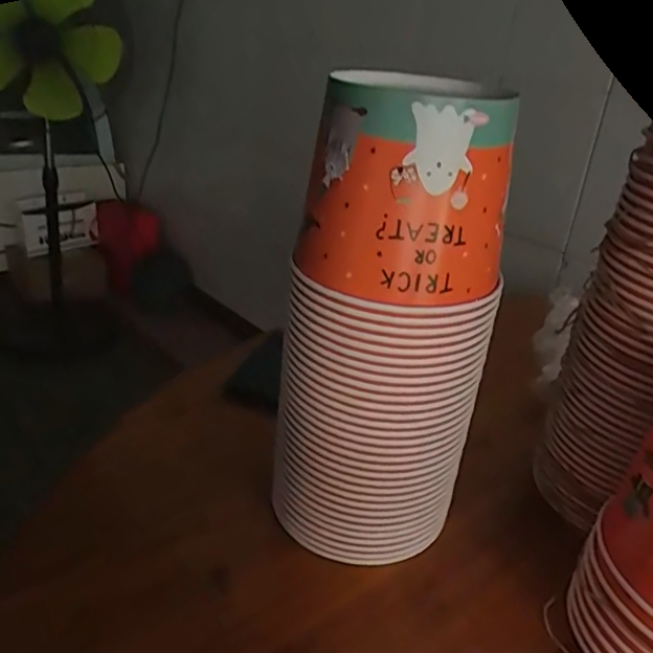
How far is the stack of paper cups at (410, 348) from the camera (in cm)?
49.0
